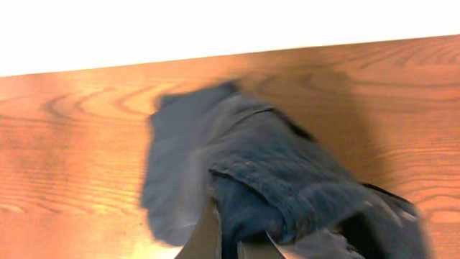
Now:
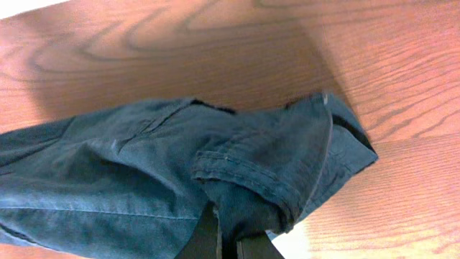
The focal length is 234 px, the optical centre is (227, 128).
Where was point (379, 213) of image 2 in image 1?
out of view
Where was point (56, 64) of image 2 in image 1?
[96, 110]
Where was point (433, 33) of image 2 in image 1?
[394, 134]
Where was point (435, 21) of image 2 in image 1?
[395, 126]
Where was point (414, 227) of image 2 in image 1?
out of view
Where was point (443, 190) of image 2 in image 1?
out of view
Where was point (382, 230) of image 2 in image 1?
out of view
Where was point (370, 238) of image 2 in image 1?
out of view
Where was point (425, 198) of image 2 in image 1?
out of view
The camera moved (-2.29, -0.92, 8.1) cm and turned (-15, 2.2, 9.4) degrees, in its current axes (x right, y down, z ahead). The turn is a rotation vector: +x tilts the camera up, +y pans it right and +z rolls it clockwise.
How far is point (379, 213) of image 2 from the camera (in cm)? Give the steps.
Same point in image 1: out of view, so can't triangulate
Depth by eye ≈ 36.6 cm
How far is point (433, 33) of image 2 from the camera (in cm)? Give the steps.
Same point in image 1: (394, 134)
Lens distortion: small
With the camera's turn undone = (394, 134) rotated by (15, -2.2, -9.4) degrees = (381, 45)
Shift in x = 381 - 433 = -52 px
Pixels from centre = 381 - 227 = 154 px
Depth = (focal length × move right - pixels from centre × move ahead) / shift = (234 × (-2.29) - 154 × 8.1) / (-52) = (-535.86 - 1247.4) / (-52) = -1783.26 / (-52) = 34.3 cm
